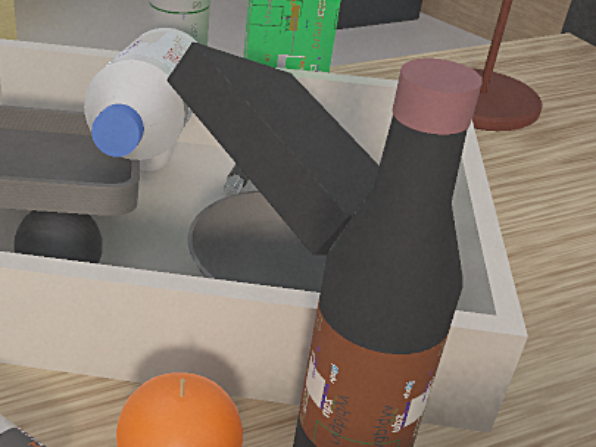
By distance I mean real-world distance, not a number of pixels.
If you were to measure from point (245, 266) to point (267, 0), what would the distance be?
0.739ft

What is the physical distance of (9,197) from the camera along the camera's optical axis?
496 millimetres

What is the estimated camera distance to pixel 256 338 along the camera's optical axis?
455 millimetres

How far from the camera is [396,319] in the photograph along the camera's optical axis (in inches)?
13.73

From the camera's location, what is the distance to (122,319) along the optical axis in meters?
0.452

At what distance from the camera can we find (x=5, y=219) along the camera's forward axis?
59.1 centimetres

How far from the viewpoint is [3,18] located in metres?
2.726

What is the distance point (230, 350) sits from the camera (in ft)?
1.512

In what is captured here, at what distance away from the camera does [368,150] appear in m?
0.711

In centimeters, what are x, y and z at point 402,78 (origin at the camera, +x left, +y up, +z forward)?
(-3.8, 5.4, 31.6)

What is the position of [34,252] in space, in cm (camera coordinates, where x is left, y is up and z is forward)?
(16.4, -1.8, 49.9)

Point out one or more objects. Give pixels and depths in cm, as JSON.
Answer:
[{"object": "box", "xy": [278, 140], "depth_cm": 47.5}]
